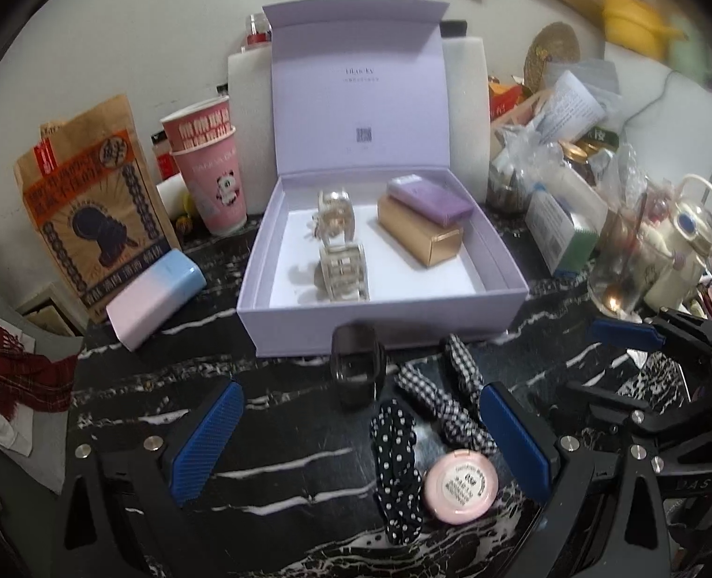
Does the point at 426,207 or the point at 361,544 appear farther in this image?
the point at 426,207

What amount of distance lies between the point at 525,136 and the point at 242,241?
38.9 centimetres

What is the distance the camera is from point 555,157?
27.7 centimetres

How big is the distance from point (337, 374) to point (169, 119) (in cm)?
31.6

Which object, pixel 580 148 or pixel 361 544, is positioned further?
pixel 580 148

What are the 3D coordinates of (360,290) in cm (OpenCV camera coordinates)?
(0.3, 0.1, 23.6)

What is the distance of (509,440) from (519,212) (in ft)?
1.27

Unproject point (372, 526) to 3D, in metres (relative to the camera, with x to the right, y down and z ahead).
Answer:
(0.011, 0.154, 0.139)

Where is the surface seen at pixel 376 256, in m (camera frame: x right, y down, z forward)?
(0.022, -0.035, 0.311)

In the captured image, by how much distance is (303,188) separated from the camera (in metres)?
0.36

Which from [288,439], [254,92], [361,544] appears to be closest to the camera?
[361,544]

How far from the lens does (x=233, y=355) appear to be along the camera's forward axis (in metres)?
0.23

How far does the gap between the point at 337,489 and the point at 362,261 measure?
6.85 inches

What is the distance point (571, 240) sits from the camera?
9.69 inches

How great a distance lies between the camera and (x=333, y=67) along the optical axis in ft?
0.94

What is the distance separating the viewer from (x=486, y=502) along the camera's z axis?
0.418 feet

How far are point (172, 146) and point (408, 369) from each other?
34.5 centimetres

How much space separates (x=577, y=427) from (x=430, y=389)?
0.475 feet

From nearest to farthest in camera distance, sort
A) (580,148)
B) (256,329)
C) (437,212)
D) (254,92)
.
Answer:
(256,329) < (437,212) < (254,92) < (580,148)

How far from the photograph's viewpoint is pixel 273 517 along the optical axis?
0.469 feet

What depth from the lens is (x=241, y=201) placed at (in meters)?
0.35

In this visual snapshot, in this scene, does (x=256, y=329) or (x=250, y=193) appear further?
(x=250, y=193)

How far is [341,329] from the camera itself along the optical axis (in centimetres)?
19.8
